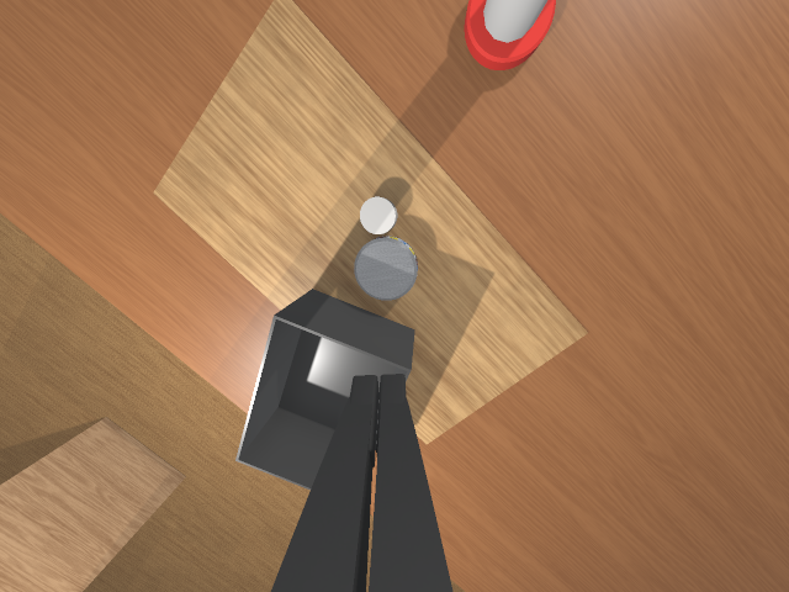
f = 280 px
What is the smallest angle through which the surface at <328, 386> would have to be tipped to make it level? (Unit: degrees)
roughly 0°
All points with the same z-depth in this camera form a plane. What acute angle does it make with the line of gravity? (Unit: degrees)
roughly 72°
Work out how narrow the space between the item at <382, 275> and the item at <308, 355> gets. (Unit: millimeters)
roughly 34 mm
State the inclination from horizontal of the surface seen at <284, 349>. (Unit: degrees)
roughly 90°
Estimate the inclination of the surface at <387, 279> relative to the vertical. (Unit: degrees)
roughly 90°
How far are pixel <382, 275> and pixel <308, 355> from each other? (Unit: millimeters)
roughly 194 mm
